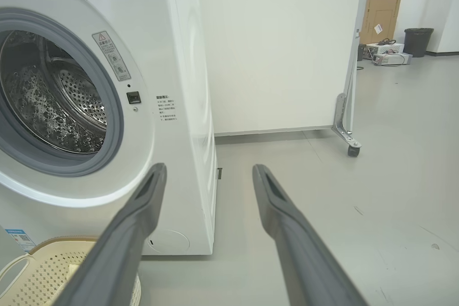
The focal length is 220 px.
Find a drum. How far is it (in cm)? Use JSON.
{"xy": [53, 105], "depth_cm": 65.5}
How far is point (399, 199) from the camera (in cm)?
67.3
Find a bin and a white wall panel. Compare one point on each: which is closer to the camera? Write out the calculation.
Bin: at (418, 40), depth ~ 215.2 cm
White wall panel: at (282, 55), depth ~ 86.1 cm
Comparison: 86.1 < 215.2
Closer to the camera: white wall panel
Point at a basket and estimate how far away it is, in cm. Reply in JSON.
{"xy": [44, 267], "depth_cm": 51.6}
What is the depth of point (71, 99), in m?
0.69
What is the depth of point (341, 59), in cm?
85.6
